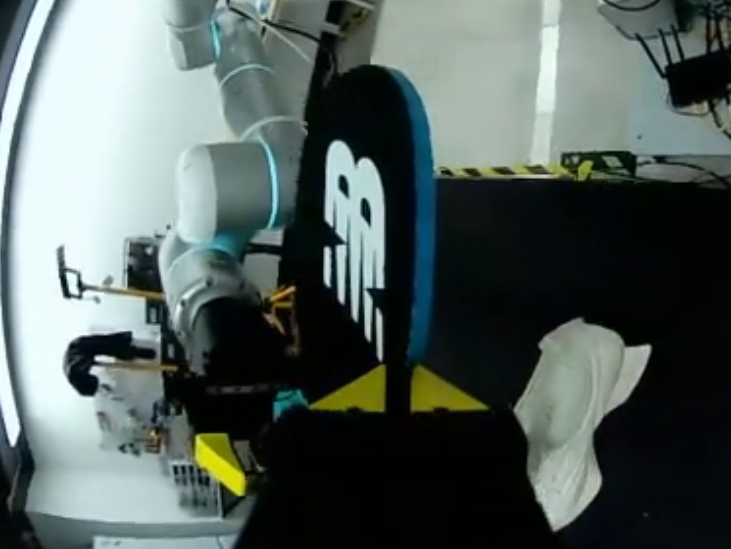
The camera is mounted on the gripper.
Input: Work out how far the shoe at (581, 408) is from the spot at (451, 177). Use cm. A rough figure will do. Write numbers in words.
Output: Forty-one centimetres
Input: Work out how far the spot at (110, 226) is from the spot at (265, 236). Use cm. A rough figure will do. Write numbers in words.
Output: One hundred twenty-seven centimetres
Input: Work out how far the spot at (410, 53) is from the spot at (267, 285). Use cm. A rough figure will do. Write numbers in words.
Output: Two hundred fourteen centimetres
